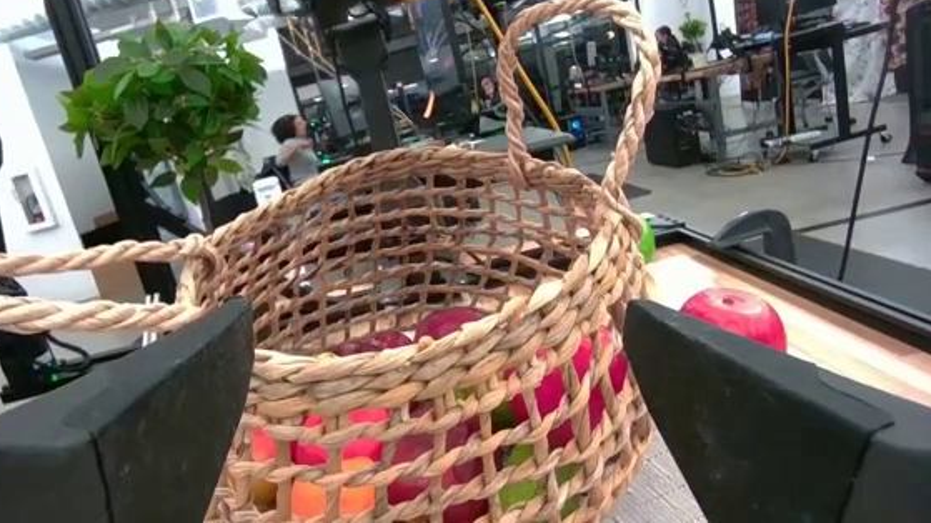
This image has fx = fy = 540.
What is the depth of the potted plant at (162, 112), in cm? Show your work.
Physical size ≈ 17.4 cm
Edge pixels: (135, 163), (209, 29)
Size in the image = √((209 − 135)² + (163 − 29)²) = 153 px
Distance = focal length × physical size / size in the image = 540 × 17.4 / 153 = 61.4 cm
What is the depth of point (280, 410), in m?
0.203
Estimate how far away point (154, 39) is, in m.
0.576
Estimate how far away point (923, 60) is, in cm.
301.4
